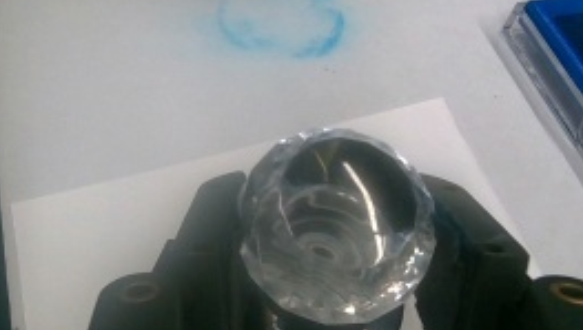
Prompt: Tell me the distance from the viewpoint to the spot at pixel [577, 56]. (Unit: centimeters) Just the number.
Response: 17.3

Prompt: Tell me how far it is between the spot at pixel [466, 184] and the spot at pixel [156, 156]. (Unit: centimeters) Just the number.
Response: 10.2

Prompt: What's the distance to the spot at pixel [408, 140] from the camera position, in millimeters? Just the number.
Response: 167

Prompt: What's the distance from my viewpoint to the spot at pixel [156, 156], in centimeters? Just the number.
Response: 15.5

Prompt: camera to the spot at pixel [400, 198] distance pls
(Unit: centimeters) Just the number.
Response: 9.3

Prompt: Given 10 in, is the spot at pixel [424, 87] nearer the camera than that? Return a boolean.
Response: true

